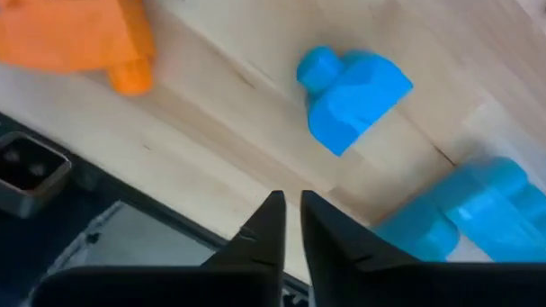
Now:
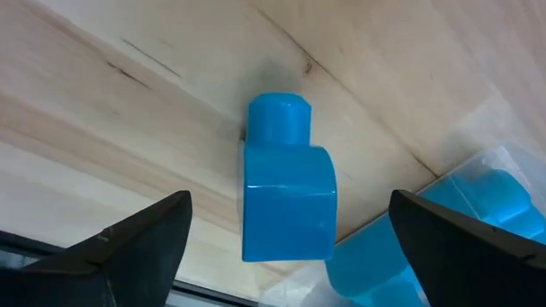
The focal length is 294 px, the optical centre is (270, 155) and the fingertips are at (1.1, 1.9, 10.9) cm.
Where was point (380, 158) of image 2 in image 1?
[408, 148]
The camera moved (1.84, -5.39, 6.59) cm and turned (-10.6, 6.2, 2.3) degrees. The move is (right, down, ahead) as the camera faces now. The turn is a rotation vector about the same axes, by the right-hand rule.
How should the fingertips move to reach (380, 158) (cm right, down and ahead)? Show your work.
Same point in image 1: (408, 148)
Lens distortion: small
With the camera's turn undone = (408, 148) rotated by (10.6, -6.2, -2.3) degrees = (372, 89)
Shift in y = 89 - 158 = -69 px
Pixels from centre = 89 - 155 = -66 px
Depth = (focal length * move down - pixels from centre * move ahead) / shift = (294 * (-5.39) - (-66) * 6.59) / (-69) = (-1584.66 - (-434.94)) / (-69) = -1149.72 / (-69) = 16.7 cm
Right of the camera = (x - centre x) * depth / focal length = (380 - 270) * 16.7 / 294 = 6.2 cm
Down from the camera = (y - centre y) * depth / focal length = (158 - 155) * 16.7 / 294 = 0.2 cm
Offset = (right, down, depth) - fingertips = (6.2, 0.2, 16.7) - (1.1, 1.9, 10.9) = (5.1, -1.7, 5.8) cm
Is that point where the fingertips would close? no
